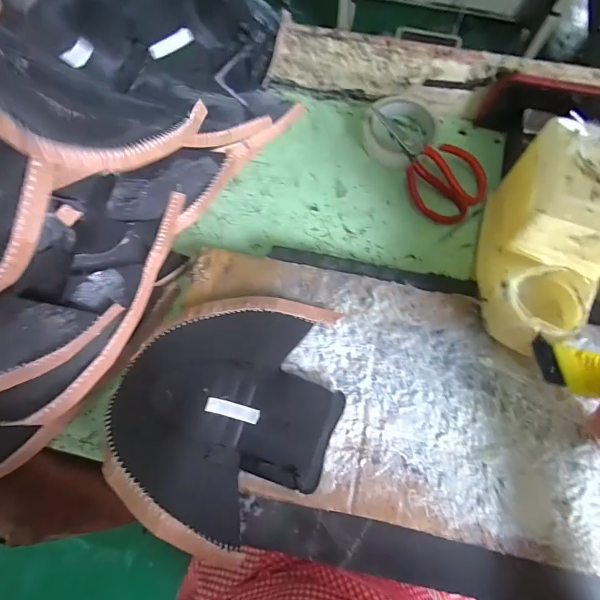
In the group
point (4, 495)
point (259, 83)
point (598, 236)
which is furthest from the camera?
point (259, 83)

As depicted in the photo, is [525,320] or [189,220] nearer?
[525,320]

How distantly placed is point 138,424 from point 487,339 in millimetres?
348

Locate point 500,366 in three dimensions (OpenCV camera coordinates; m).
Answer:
(0.202, 0.067, 0.355)

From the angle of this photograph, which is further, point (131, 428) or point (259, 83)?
point (259, 83)

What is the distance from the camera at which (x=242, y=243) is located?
0.431 meters

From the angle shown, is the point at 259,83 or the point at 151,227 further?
the point at 259,83

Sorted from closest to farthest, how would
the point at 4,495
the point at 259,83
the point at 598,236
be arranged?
the point at 598,236
the point at 4,495
the point at 259,83

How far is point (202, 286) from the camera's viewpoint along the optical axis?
38.9 cm

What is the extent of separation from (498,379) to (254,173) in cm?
37.4

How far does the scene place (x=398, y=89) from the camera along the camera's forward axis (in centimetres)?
46.6

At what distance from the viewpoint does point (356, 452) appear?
338mm

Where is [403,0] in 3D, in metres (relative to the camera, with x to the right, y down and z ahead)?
(0.412, -1.188, 1.399)

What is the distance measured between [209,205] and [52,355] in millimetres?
239

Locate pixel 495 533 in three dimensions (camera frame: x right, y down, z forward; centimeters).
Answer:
(17.6, 21.1, 31.7)

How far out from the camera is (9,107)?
24.9 centimetres

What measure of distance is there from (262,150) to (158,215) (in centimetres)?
16.5

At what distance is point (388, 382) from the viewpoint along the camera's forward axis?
354mm

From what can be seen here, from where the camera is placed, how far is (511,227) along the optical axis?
350 mm

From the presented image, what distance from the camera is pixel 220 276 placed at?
15.43 inches

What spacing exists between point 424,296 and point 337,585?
318mm

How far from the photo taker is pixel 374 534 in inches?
12.73

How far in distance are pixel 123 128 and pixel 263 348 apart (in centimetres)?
24.2
